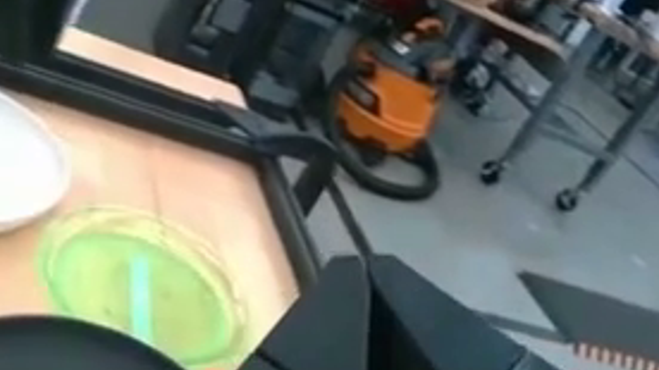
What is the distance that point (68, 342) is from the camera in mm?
419

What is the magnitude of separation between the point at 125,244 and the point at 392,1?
10.480ft

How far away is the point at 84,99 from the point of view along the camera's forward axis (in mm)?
691

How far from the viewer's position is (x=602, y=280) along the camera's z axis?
3692mm

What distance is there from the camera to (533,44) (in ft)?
12.11

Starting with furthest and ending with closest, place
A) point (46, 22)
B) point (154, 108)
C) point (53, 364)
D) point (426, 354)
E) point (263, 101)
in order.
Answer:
point (263, 101) > point (154, 108) > point (46, 22) > point (53, 364) > point (426, 354)

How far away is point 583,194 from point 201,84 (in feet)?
12.83

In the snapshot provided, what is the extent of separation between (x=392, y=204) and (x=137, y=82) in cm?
253.6

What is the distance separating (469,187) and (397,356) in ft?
12.62

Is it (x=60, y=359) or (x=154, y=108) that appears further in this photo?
(x=154, y=108)

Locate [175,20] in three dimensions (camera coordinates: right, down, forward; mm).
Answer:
(-622, -663, 3047)

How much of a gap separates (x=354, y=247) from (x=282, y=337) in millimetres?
2677

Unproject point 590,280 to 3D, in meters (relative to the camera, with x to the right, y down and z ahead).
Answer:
(1.185, 0.431, 3.606)

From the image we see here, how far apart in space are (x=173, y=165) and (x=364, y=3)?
2.98m

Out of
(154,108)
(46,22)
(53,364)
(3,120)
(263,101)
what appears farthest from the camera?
(263,101)

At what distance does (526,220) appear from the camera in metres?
3.87

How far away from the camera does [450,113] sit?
189.87 inches

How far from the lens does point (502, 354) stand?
0.247 ft

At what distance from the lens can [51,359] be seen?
41.0cm

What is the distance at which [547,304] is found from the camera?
3136mm

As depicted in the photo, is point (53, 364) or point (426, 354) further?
point (53, 364)

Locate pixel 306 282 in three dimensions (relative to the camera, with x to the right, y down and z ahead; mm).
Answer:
(-19, 79, 629)

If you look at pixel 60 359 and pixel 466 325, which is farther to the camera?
pixel 60 359
